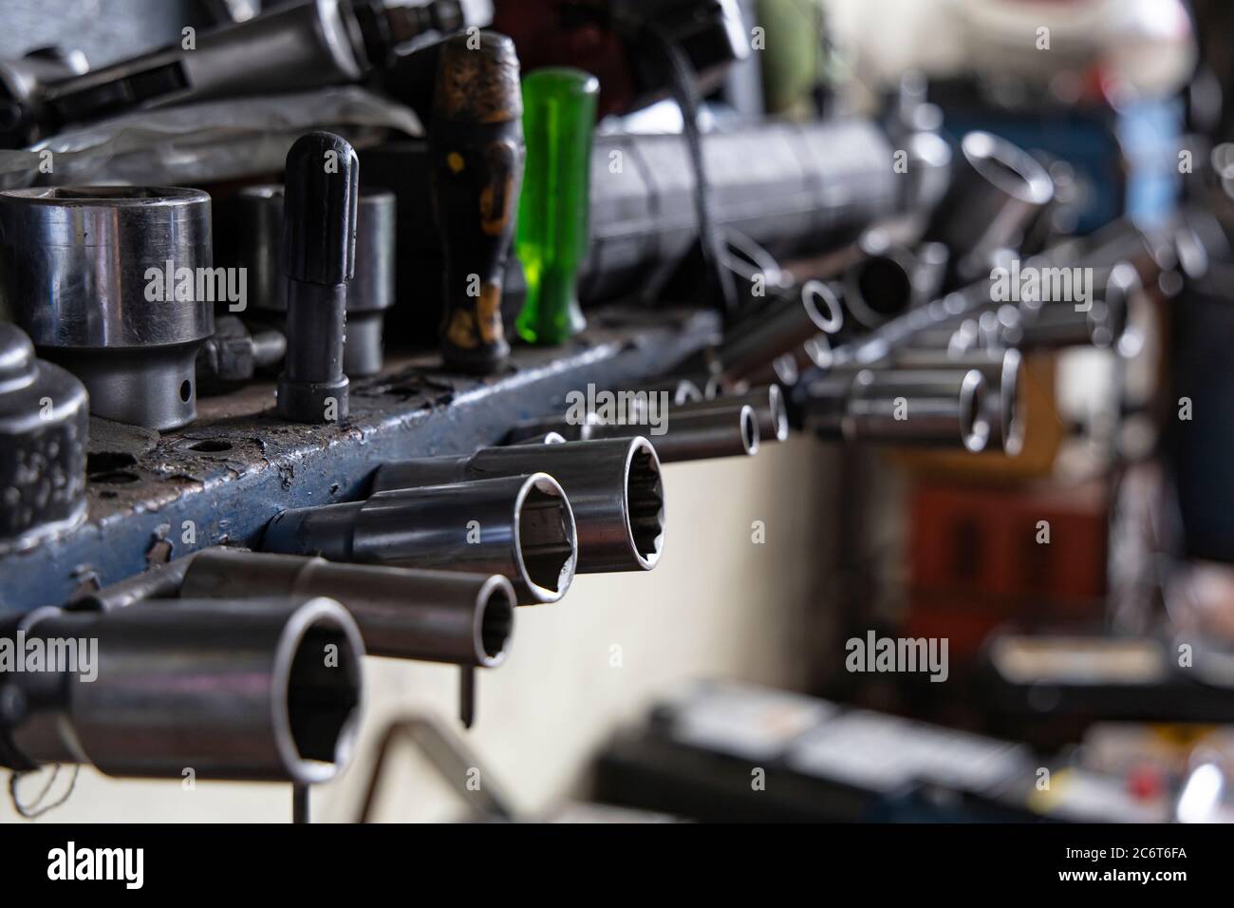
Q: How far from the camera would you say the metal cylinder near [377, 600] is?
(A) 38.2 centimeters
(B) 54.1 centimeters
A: (B)
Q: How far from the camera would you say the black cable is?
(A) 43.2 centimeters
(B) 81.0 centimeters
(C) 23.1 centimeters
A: (B)
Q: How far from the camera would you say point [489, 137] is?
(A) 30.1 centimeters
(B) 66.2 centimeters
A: (B)
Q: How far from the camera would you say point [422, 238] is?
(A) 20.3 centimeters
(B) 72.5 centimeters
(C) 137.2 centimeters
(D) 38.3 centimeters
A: (B)
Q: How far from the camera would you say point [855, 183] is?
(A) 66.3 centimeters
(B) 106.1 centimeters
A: (B)
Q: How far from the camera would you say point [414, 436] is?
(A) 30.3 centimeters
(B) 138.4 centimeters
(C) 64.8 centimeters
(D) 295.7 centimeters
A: (C)
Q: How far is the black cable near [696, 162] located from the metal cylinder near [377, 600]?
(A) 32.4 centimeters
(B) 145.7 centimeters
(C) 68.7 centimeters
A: (A)
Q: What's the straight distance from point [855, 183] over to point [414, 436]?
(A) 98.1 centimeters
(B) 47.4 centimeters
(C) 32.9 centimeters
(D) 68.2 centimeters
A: (B)
